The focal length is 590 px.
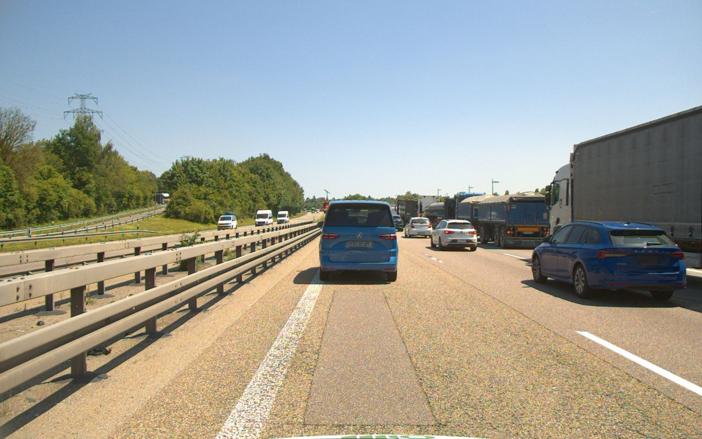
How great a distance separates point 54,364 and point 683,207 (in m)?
13.8

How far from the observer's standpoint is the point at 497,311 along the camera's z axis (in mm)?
9659

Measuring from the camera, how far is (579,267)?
463 inches

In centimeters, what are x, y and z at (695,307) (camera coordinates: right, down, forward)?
(598, 154, 1041)

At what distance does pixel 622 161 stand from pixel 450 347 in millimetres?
12266

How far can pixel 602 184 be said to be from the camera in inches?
721

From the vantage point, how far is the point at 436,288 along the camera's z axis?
12.9m

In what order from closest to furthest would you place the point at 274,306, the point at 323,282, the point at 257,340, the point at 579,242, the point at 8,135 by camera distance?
the point at 257,340
the point at 274,306
the point at 579,242
the point at 323,282
the point at 8,135

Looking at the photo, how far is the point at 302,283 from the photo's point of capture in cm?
1337

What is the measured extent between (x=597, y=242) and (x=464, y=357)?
19.1 feet

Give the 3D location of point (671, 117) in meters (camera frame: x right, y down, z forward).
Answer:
(7.70, -2.28, 14.41)

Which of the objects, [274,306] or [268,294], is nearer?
[274,306]

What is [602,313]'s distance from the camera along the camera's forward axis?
960cm

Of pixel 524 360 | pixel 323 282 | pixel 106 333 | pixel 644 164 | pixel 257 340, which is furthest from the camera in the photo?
pixel 644 164

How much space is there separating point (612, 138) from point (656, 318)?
31.7 ft

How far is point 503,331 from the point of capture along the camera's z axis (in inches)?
314

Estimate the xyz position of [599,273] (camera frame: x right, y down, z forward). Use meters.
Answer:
(4.47, 1.01, 10.86)

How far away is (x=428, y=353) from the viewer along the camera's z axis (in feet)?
21.9

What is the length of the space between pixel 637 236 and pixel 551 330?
3.69m

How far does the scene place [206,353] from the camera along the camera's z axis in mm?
6653

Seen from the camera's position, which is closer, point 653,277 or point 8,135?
point 653,277

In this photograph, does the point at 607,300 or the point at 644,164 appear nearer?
the point at 607,300

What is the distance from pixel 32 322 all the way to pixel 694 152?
13.6 m
